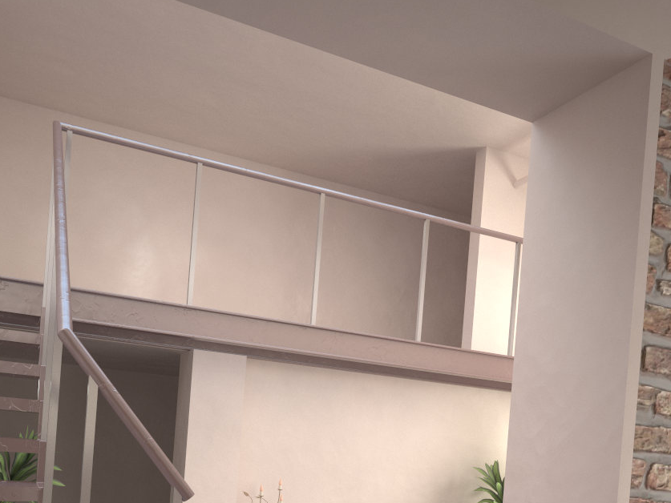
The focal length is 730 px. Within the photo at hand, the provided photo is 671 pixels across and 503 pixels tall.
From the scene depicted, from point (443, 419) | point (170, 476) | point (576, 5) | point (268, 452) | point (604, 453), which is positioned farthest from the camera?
point (443, 419)

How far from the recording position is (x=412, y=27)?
1.65 m

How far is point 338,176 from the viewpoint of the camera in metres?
8.23

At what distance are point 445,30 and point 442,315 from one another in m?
7.16

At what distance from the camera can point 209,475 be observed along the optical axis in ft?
17.0

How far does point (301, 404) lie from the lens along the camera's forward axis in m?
5.79

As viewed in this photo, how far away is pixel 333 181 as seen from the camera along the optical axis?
27.5 feet

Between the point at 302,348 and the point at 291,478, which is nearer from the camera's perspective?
the point at 302,348

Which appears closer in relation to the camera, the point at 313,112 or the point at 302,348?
the point at 302,348

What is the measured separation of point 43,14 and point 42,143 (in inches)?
65.6

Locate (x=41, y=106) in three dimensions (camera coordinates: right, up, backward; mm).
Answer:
(-2642, 1228, -7325)

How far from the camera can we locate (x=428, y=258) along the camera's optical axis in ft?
28.6

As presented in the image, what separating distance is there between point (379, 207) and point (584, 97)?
3.82 meters

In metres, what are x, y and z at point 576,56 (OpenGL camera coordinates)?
(0.51, 0.40, -1.68)

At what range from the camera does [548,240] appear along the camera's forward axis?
181 cm

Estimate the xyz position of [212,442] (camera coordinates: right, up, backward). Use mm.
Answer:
(-921, -1373, -5254)

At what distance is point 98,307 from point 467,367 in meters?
2.75

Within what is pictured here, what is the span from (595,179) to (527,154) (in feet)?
18.7

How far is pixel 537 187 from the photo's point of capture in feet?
6.23

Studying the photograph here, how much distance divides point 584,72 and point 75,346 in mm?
1744

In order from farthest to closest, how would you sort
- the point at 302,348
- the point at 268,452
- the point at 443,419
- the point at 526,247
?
the point at 443,419 → the point at 268,452 → the point at 302,348 → the point at 526,247

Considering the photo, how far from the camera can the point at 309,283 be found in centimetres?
804
